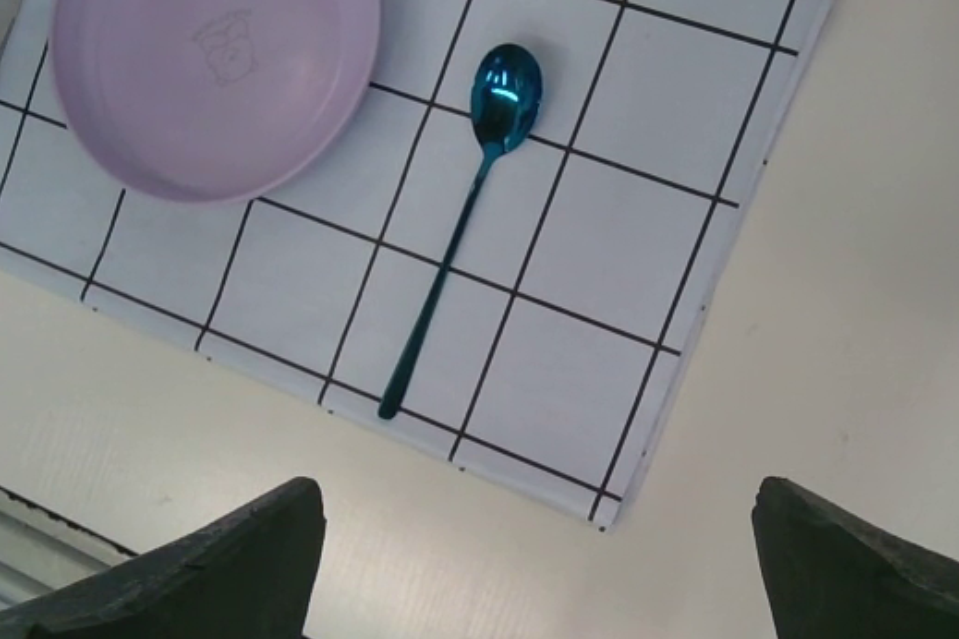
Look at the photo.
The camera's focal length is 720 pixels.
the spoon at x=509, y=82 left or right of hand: left
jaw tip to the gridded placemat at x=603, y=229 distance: 26.2 centimeters
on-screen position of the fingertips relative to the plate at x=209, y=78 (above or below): below
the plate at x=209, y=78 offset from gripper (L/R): 19.1 centimeters to the left
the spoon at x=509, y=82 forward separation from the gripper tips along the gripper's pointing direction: 27.5 centimeters
